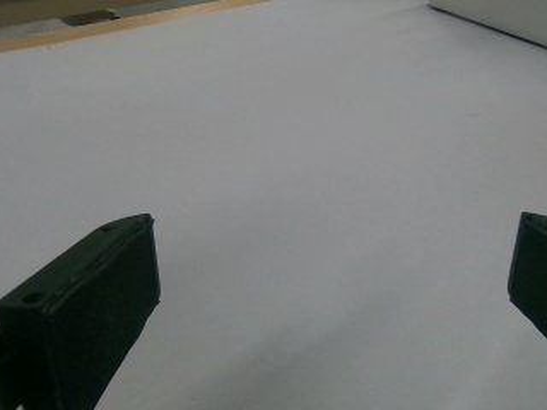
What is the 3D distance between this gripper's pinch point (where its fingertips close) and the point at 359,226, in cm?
7.3

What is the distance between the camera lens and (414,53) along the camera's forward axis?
0.328m

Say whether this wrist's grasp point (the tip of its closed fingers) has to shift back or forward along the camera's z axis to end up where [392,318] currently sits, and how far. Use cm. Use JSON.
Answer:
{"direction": "forward", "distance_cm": 3.3}

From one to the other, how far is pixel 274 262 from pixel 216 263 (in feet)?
0.084

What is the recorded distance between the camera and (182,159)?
0.219 m

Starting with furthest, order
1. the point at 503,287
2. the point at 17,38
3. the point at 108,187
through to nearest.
the point at 17,38
the point at 108,187
the point at 503,287

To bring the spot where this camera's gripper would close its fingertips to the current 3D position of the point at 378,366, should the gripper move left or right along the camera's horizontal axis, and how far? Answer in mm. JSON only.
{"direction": "right", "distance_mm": 22}

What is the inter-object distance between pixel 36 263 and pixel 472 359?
0.600 feet

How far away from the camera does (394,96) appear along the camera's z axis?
0.272m

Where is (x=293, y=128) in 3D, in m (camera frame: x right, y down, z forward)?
(0.013, -0.049, 0.241)

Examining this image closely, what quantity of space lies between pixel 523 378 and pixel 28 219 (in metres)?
0.223

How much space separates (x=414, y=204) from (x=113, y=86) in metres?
0.230

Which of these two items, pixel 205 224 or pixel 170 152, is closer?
pixel 205 224

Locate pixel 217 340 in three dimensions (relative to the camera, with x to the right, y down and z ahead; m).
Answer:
(-0.021, 0.051, 0.141)

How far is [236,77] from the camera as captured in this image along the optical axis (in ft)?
0.959

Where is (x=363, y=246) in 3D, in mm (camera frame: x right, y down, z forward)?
(42, 20, 172)

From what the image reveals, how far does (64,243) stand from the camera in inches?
6.88

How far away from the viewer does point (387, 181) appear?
204 millimetres

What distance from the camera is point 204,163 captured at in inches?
8.52

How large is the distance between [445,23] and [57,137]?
0.382 metres

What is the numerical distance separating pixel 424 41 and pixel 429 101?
11.7cm

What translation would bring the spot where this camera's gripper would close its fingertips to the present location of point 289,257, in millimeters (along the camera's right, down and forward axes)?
(-8, 16, 56)

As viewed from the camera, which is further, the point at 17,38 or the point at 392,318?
the point at 17,38

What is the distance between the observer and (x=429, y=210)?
18.8cm

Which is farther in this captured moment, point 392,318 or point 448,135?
point 448,135

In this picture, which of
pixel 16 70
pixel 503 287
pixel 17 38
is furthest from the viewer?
pixel 17 38

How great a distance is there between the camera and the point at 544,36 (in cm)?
33.3
